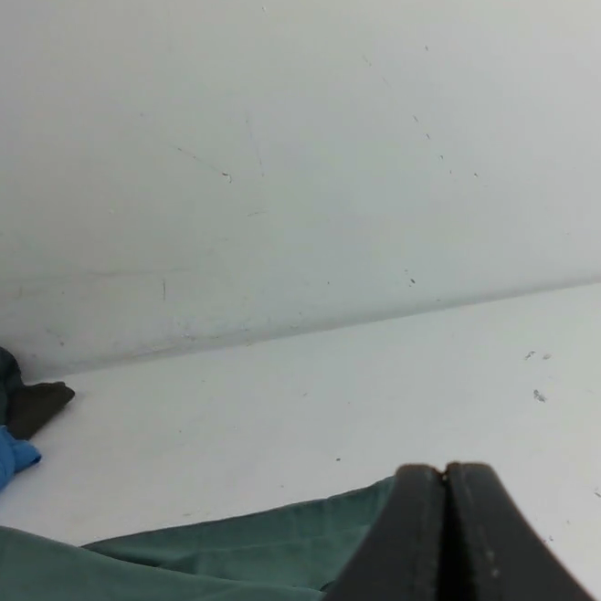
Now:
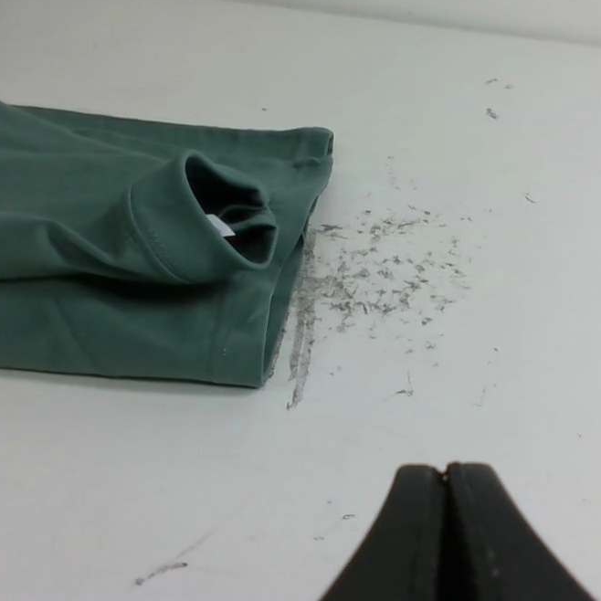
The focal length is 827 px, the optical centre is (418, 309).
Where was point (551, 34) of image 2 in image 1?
[569, 280]
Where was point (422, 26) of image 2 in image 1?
[452, 310]
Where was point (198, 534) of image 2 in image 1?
out of view
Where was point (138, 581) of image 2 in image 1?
out of view
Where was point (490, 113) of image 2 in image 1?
[538, 396]
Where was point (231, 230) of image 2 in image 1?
out of view
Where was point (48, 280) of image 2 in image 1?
out of view
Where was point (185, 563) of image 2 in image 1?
out of view
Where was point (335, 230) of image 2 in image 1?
hidden
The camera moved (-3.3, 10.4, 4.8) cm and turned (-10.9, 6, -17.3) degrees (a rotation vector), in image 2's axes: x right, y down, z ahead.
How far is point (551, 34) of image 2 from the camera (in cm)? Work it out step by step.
Match in image 1: (569, 280)
Lens distortion: small
With the camera's turn undone = (569, 280) rotated by (10.9, -6, 17.3) degrees = (510, 157)
Parallax in y = 157 - 34 = 123 px
Pixels from centre = 157 - 309 = -152 px
Depth = (focal length * move down - pixels from centre * move ahead) / parallax = (827 * 10.4 - (-152) * 4.8) / 123 = (8600.8 - (-729.6)) / 123 = 9330.4 / 123 = 75.9 cm
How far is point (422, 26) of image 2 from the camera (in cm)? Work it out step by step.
Match in image 1: (452, 310)
Lens distortion: small
With the camera's turn undone = (452, 310) rotated by (10.9, -6, 17.3) degrees = (388, 150)
Parallax in y = 150 - 26 = 124 px
Pixels from centre = 150 - 309 = -159 px
Depth = (focal length * move down - pixels from centre * move ahead) / parallax = (827 * 10.4 - (-159) * 4.8) / 124 = (8600.8 - (-763.2)) / 124 = 9364 / 124 = 75.5 cm
